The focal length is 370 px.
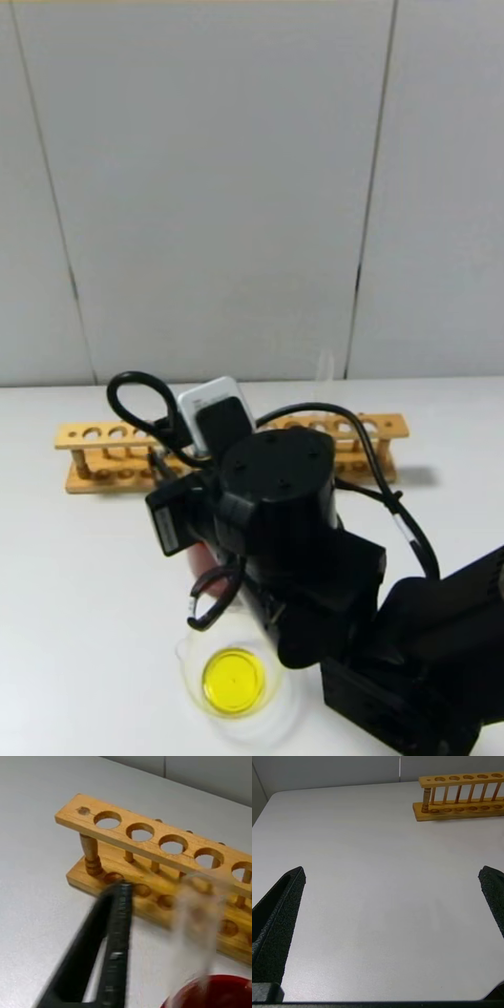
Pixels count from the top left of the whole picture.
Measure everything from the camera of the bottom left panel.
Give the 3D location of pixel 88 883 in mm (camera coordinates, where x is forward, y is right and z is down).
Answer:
(357, -35, 2)

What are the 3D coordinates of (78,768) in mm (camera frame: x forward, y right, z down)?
(521, -63, -153)

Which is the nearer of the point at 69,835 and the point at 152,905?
the point at 152,905

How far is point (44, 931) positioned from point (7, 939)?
0.032 m

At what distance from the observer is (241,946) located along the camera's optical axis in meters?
0.302

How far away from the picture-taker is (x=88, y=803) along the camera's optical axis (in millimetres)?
317

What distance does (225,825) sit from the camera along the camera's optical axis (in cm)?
43.1

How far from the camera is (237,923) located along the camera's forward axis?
0.317 meters

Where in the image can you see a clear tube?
(196, 933)

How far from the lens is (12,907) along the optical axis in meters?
0.357

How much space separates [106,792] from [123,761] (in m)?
0.080

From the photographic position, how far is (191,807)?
0.457 m

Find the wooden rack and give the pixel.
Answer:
(150, 840)

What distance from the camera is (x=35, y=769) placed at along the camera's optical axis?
0.520 metres

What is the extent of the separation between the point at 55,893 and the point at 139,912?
8.7 centimetres

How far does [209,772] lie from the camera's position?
467mm

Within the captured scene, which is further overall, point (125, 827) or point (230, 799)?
point (230, 799)

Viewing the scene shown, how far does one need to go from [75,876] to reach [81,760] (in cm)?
23.6
